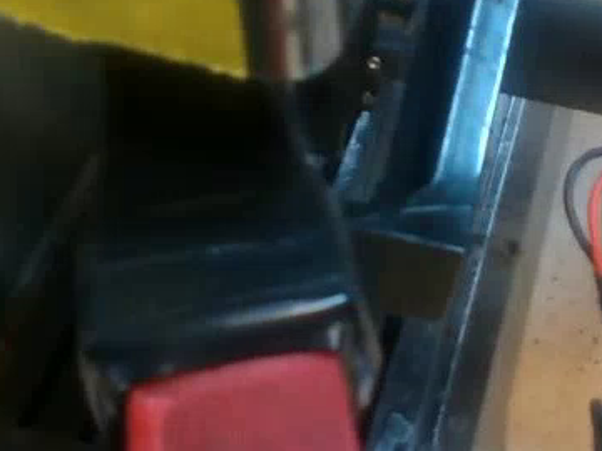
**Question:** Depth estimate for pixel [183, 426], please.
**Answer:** 9.0 cm

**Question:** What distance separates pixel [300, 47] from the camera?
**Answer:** 7.7 cm

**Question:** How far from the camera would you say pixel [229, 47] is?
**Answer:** 7.7 cm

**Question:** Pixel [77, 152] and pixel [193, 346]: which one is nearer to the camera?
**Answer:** Pixel [193, 346]

